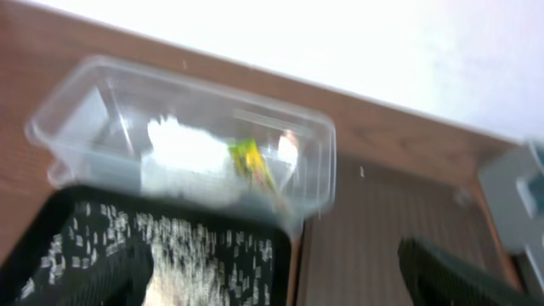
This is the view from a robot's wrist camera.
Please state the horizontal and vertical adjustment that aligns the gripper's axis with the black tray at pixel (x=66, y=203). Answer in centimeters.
24 left, then 12 down
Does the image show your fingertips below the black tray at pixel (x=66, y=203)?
yes
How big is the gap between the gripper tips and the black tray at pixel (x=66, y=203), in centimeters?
32
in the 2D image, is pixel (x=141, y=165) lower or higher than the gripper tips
higher
